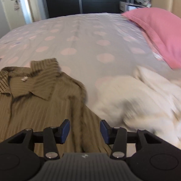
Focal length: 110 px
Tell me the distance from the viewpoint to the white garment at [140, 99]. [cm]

21.1

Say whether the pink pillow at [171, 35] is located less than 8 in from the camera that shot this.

nope

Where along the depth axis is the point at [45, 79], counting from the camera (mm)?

340

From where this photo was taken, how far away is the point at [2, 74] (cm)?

36.8

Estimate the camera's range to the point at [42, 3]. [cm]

145.4

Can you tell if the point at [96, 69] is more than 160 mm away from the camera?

yep

